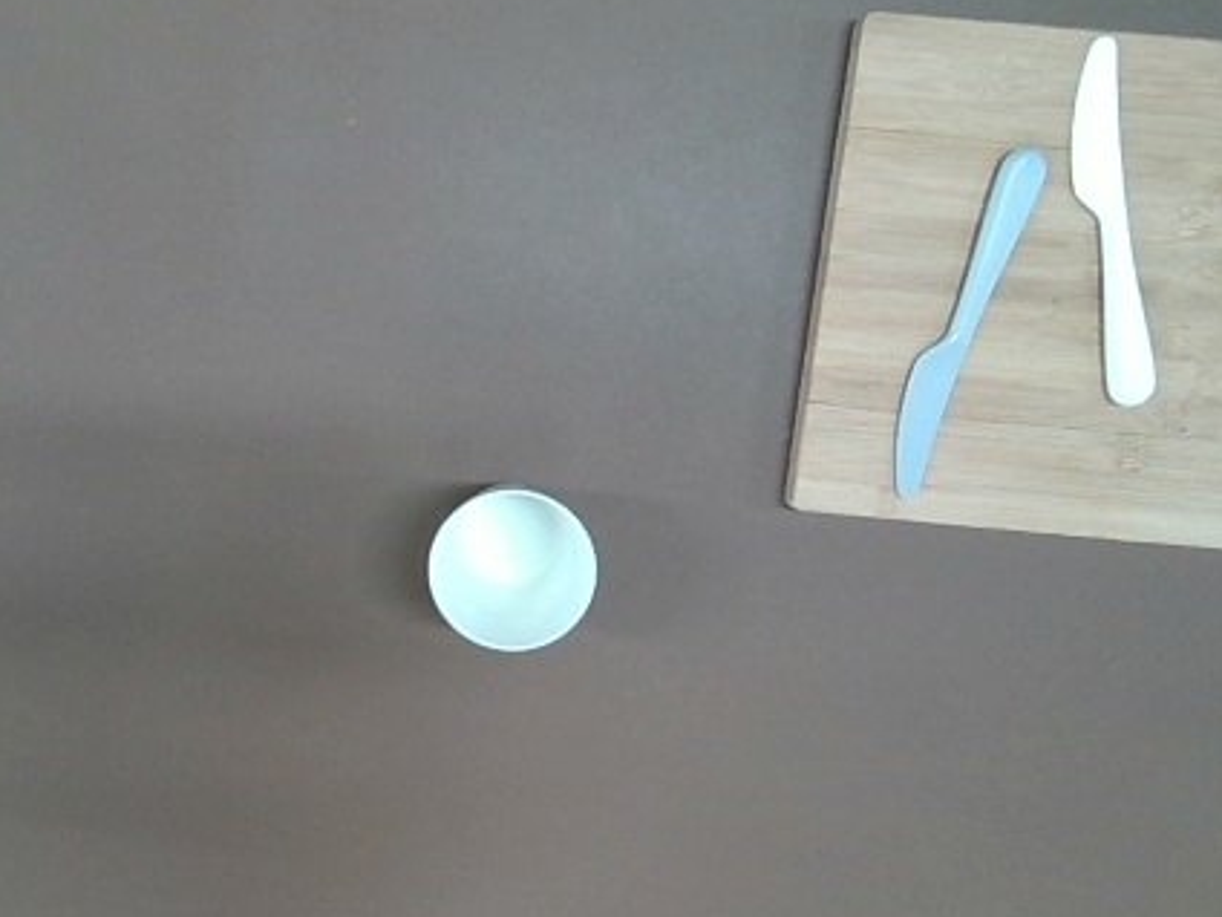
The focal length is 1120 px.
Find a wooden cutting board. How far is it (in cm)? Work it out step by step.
Pixel: (1087, 295)
Opposite edges: (1077, 536), (1117, 38)
Apparent size = √((1117 - 1077)² + (536 - 38)²) = 500 px
Physical size ≈ 23.9 cm
Depth = focal length · physical size / apparent size = 1120 · 23.9 / 500 = 53.5 cm
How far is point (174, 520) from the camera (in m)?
0.59
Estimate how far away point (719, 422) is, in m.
0.57
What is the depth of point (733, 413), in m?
0.57
